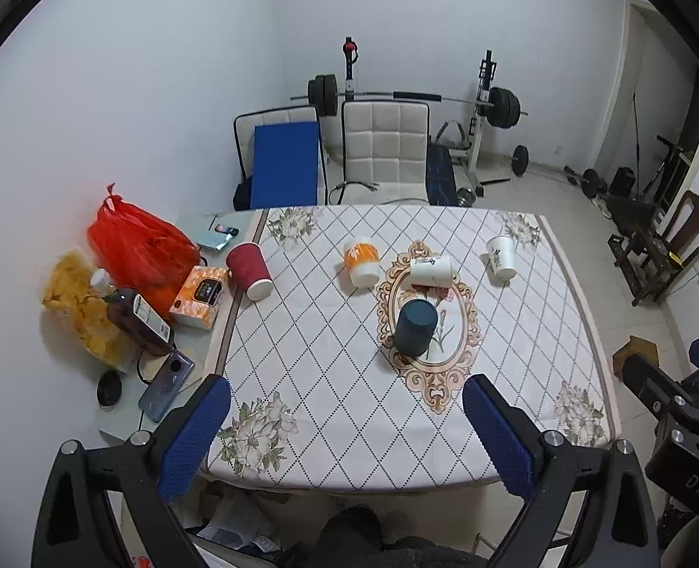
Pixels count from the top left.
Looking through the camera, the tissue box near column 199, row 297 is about 573 mm away.
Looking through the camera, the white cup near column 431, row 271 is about 585 mm away.
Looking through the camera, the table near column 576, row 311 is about 567 mm away.
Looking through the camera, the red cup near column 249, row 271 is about 592 mm away.
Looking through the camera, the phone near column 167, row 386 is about 494 mm away.
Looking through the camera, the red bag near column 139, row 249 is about 517 mm away.
